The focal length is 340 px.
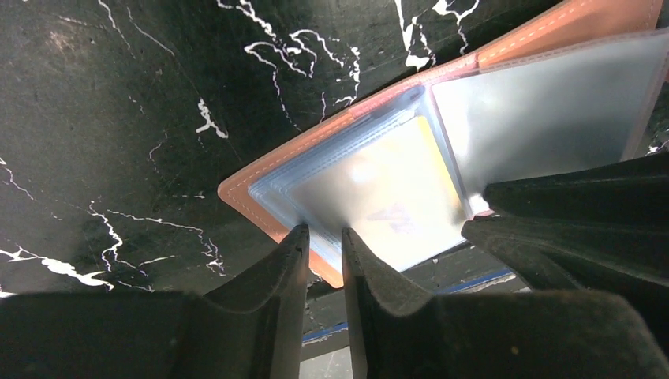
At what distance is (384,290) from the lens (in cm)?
7.9

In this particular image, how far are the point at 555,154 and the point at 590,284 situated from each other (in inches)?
2.25

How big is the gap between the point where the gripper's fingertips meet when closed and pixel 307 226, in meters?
0.008

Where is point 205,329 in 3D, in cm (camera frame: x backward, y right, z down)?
(-3.9, -1.4, 1.6)

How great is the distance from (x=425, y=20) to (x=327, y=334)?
0.256 metres

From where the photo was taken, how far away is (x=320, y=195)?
0.463 feet

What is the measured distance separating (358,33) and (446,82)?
3.7 cm

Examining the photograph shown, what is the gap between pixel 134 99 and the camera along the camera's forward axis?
0.097m

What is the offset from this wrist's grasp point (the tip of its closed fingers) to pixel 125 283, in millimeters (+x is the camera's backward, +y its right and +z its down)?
(-15, -97, 26)

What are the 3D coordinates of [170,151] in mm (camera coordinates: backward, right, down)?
(-114, -53, -14)

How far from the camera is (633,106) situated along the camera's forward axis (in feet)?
0.425

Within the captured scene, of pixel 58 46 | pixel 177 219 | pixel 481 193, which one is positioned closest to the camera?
pixel 58 46

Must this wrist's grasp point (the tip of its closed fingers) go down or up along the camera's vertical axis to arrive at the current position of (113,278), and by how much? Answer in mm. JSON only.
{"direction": "down", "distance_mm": 23}

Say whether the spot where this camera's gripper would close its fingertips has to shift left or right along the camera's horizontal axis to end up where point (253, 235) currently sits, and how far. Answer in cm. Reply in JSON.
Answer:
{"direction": "left", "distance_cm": 3.3}

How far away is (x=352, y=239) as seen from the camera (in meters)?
0.125

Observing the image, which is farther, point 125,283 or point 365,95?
point 125,283

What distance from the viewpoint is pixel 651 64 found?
0.117 m

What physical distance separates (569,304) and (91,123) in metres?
0.119

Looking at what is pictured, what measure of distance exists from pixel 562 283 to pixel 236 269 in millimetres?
145

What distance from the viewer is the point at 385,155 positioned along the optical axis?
5.20 inches

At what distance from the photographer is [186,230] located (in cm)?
14.6

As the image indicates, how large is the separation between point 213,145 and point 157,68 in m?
0.031

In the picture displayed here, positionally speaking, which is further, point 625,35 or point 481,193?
point 481,193

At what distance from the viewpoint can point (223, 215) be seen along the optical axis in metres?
0.144

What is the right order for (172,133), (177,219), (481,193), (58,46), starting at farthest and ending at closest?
(481,193) → (177,219) → (172,133) → (58,46)

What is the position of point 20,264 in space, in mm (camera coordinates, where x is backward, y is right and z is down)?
(-138, -126, 29)
